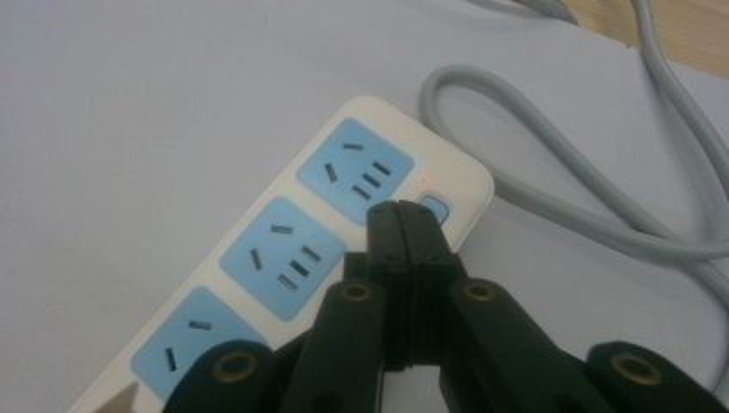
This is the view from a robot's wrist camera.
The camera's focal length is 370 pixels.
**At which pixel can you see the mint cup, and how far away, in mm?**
I don't see a mint cup.

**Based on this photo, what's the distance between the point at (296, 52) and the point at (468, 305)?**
170 mm

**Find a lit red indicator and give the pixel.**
(425, 181)

